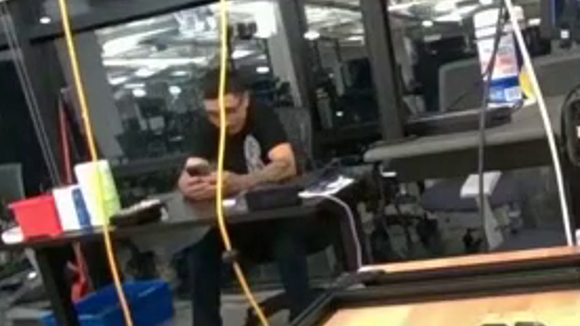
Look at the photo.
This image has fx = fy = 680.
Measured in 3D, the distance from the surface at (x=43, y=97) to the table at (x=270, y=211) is 2.42 m.
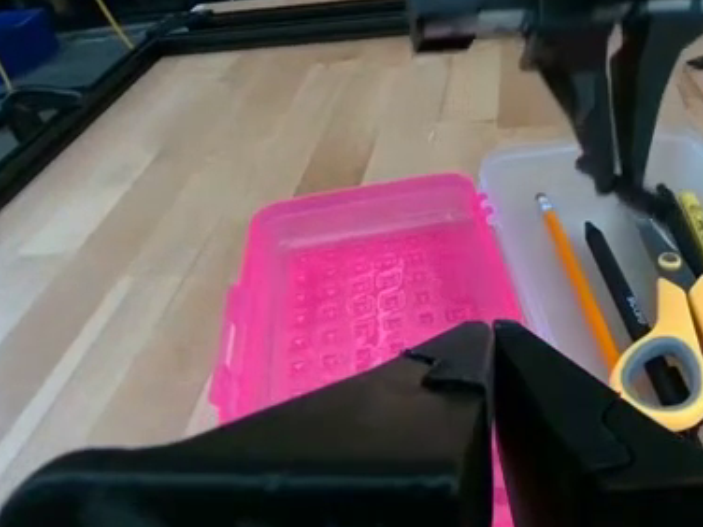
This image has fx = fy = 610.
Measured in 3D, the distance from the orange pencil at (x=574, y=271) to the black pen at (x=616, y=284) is 0.02 m.
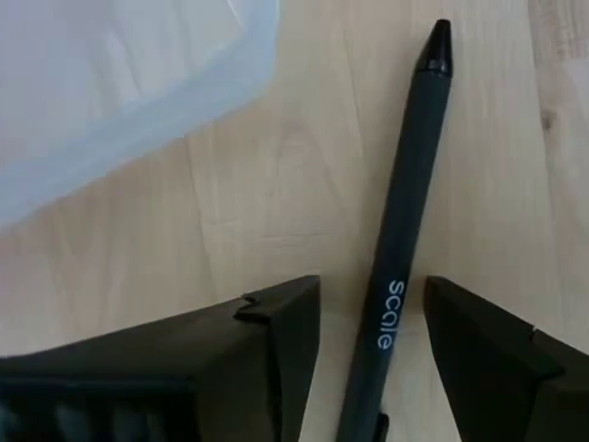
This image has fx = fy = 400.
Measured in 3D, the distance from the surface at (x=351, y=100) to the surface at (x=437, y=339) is 0.06 m.
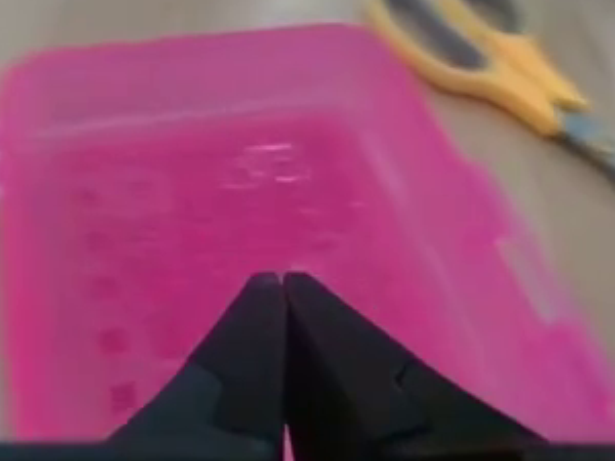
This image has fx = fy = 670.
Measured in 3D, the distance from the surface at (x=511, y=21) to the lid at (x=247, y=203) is 0.16 m.
